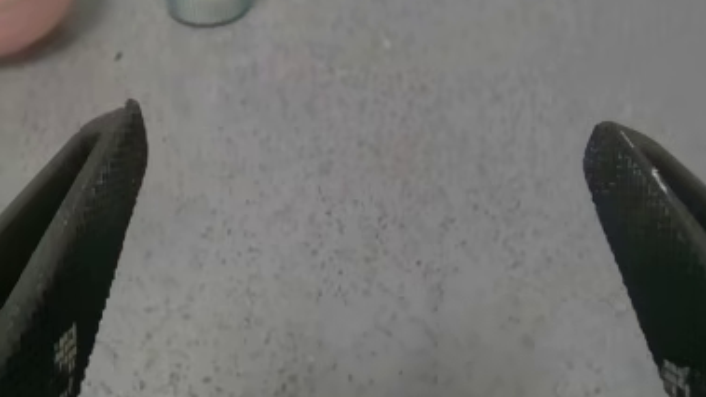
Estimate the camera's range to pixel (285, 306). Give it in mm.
324 millimetres.
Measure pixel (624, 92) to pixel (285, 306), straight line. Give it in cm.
31.6 centimetres.
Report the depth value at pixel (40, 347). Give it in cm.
7.6 centimetres.
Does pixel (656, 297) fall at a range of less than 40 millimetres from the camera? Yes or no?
No.
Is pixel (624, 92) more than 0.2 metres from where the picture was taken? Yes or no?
Yes.
